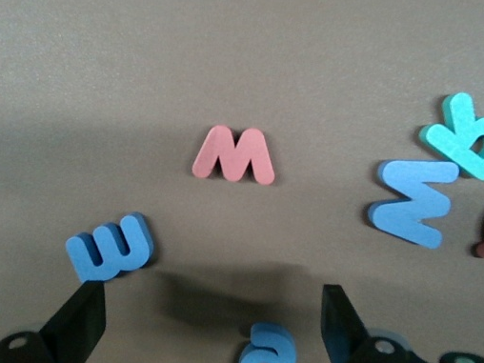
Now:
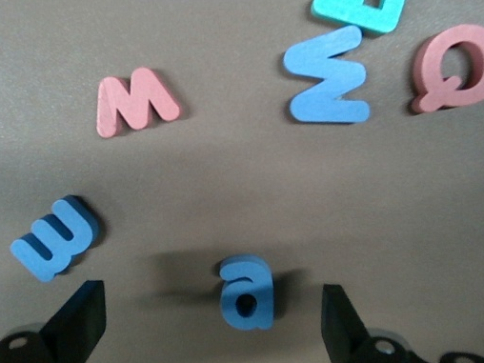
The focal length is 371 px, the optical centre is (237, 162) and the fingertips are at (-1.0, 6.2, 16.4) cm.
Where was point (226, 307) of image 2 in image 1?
out of view
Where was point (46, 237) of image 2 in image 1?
[103, 245]
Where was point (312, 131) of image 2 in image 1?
[381, 238]
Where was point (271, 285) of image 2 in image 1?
out of view
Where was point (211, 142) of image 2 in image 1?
[288, 214]
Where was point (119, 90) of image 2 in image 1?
[227, 141]
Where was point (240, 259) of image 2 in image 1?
[274, 330]
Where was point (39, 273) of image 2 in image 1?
[83, 275]
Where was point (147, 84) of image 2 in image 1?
[254, 144]
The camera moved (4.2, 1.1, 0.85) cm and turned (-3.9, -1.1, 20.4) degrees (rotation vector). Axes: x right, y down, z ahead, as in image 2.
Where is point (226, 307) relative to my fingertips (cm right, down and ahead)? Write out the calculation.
In image 1: out of view, so can't triangulate
Estimated depth: about 16.4 cm
Right of the camera = (x - centre x) * depth / focal length = (226 - 237) * 16.4 / 371 = -0.5 cm
Down from the camera = (y - centre y) * depth / focal length = (307 - 162) * 16.4 / 371 = 6.4 cm
Offset = (right, down, depth) - fingertips = (-0.5, 6.4, 16.4) - (-1.0, 6.2, 16.4) = (0.5, 0.2, 0.0) cm
Between the fingers? yes
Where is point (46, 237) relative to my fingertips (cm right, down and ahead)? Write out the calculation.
In image 1: (103, 245)
Lens distortion: small
With the camera's turn undone = (103, 245) rotated by (3.9, 1.1, -20.4) degrees = (145, 258)
Parallax in x = 145 - 46 = 99 px
Pixels from centre = 145 - 237 = -92 px
Depth = (focal length * move right - pixels from centre * move ahead) / parallax = (371 * 4.2 - (-92) * 0.85) / 99 = (1558.2 - (-78.2)) / 99 = 1636.4 / 99 = 16.5 cm
Right of the camera = (x - centre x) * depth / focal length = (46 - 237) * 16.5 / 371 = -8.5 cm
Down from the camera = (y - centre y) * depth / focal length = (237 - 162) * 16.5 / 371 = 3.3 cm
Offset = (right, down, depth) - fingertips = (-8.5, 3.3, 16.5) - (-1.0, 6.2, 16.4) = (-7.5, -2.9, 0.1) cm
Between the fingers? no
